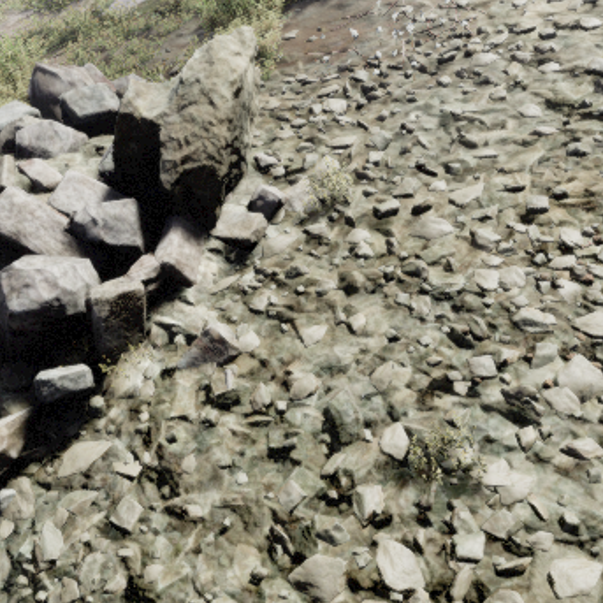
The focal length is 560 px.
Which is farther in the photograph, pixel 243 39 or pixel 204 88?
pixel 243 39

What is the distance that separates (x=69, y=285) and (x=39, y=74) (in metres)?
2.77

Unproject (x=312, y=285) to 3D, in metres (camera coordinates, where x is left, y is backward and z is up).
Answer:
(-0.05, -3.43, 0.08)

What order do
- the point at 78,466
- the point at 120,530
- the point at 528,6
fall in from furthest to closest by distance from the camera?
the point at 528,6, the point at 78,466, the point at 120,530

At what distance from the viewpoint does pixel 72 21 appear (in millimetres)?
7775

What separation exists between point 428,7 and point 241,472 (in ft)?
15.3

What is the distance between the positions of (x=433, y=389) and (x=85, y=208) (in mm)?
2335

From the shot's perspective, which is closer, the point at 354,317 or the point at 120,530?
the point at 120,530

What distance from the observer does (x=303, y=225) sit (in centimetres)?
382

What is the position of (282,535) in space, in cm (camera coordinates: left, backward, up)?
(9, -240, -105)

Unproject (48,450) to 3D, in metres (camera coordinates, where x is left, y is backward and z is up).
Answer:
(1.44, -3.04, -0.86)

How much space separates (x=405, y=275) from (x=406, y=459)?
1164mm

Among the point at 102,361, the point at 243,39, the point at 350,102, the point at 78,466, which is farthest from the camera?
the point at 350,102

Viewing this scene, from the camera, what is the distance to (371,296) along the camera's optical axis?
10.7 ft

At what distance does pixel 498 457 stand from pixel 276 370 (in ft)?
3.97

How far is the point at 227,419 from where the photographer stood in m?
2.93

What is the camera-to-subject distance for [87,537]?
2.64 m

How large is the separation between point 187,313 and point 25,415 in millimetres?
1100

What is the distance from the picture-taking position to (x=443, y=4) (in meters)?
5.45

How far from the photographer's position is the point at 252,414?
2912 mm

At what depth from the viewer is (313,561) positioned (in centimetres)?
229

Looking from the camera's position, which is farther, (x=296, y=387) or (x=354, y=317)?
(x=354, y=317)

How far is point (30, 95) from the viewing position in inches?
203
